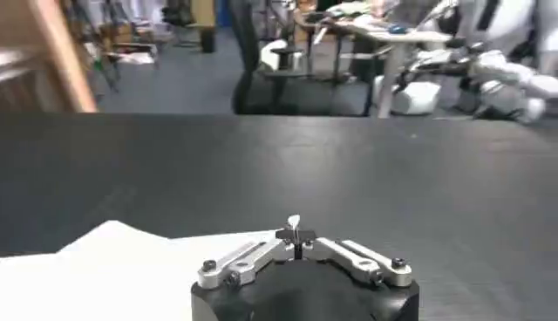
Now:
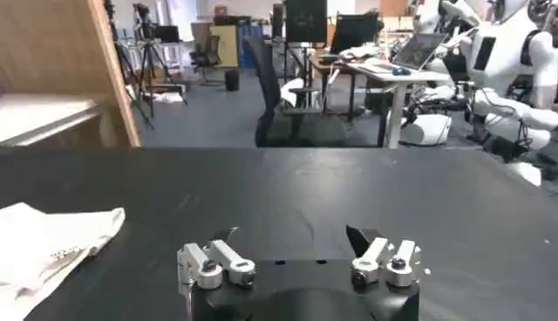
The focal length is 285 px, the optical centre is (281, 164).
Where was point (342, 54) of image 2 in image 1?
[329, 11]
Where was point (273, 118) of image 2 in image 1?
[252, 82]
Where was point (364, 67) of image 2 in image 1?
[355, 25]
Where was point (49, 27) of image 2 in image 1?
out of view
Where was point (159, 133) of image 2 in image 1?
[125, 98]
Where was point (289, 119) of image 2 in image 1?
[270, 83]
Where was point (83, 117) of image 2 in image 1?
[5, 73]
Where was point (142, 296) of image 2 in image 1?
out of view
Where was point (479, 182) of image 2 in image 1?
[537, 168]
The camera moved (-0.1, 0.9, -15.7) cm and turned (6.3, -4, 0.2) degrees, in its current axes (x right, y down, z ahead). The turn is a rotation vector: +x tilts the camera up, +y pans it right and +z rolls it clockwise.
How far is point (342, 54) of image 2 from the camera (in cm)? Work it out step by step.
Same point in image 1: (329, 11)
Lens distortion: small
With the camera's turn undone = (329, 11) rotated by (-6.3, 4, -0.2) degrees = (346, 47)
Shift in y = 47 - 54 = -7 px, too small to triangulate
Depth by eye ~ 212.2 cm
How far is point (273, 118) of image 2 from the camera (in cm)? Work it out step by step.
Same point in image 1: (252, 82)
Lens distortion: small
With the camera's turn undone = (252, 82) rotated by (-6.3, 4, -0.2) degrees = (272, 115)
Shift in y = 115 - 118 = -3 px, too small to triangulate
Depth by eye ~ 159.6 cm
